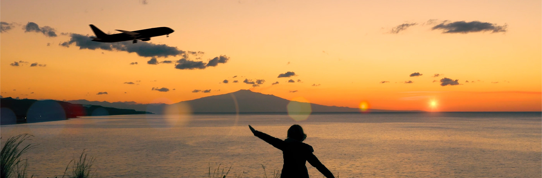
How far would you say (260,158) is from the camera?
47.4 meters

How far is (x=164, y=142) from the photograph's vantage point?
70.6 metres

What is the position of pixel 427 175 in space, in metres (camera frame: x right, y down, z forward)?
(15.53, 8.56, 37.47)

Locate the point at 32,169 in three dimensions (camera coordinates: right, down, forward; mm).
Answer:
(-23221, 7828, 36906)

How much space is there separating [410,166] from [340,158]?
338 inches

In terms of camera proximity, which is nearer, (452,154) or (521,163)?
(521,163)

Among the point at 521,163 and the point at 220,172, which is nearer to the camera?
the point at 220,172

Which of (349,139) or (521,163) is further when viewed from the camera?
(349,139)

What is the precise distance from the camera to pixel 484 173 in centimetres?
3803

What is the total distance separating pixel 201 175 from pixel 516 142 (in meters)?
63.8

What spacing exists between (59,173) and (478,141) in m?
74.4

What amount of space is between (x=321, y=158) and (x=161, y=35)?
24.9m

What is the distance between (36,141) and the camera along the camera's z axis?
67188mm

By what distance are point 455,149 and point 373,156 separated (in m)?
19.0

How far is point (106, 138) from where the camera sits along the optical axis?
79.9m

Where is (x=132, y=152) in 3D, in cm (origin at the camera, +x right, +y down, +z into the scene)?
(-1970, 898, 5375)

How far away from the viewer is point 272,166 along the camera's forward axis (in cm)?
4194

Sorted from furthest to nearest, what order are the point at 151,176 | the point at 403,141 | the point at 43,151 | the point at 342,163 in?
the point at 403,141 → the point at 43,151 → the point at 342,163 → the point at 151,176

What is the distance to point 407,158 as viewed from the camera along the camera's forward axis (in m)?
49.7

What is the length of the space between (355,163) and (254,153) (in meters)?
15.3

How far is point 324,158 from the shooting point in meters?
49.0

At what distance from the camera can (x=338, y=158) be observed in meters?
48.2

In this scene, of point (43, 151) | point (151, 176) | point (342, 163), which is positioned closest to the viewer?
point (151, 176)
